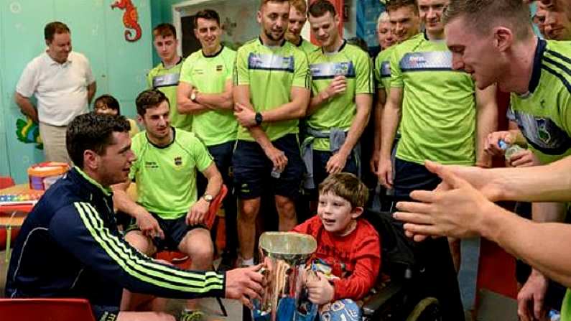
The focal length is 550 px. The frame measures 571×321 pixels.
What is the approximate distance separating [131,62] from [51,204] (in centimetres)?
401

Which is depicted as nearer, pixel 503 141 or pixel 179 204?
pixel 503 141

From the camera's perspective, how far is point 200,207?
115 inches

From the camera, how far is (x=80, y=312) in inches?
58.8

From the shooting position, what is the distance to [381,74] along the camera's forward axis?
3.28m

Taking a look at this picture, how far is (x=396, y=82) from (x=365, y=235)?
1.03 m

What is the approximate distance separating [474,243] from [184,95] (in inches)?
84.4

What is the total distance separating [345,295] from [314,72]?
1.57m

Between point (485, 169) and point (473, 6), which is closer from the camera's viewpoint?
point (485, 169)

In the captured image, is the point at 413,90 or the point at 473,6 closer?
the point at 473,6

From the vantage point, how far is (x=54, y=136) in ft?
15.7

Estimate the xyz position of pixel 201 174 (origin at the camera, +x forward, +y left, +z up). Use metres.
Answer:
(3.49, 0.53, -0.09)

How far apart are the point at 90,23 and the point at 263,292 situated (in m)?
4.33

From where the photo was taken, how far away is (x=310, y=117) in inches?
131

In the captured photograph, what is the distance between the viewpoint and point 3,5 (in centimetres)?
472

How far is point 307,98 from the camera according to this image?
3254 millimetres

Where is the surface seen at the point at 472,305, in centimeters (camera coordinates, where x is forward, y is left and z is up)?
(316, -107, -83)

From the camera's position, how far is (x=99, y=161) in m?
2.01

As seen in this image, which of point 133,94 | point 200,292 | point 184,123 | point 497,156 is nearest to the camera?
point 200,292

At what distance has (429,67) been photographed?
2.76 metres

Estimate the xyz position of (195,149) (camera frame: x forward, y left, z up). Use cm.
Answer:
(311, 51, 6)

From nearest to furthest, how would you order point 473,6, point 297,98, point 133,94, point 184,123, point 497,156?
point 473,6 < point 497,156 < point 297,98 < point 184,123 < point 133,94

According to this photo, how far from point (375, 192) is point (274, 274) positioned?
6.53 ft
